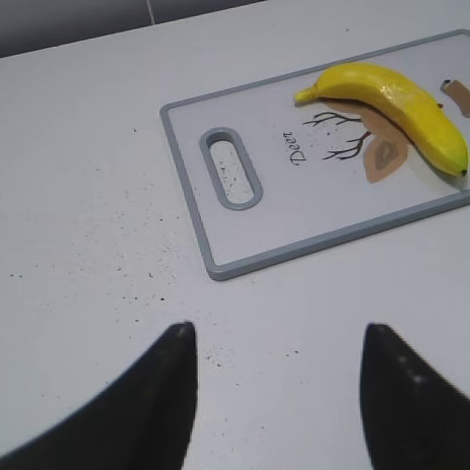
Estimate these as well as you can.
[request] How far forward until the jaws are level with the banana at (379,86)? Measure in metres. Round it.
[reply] 0.39 metres
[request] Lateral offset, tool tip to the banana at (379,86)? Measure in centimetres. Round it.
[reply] 10 centimetres to the right
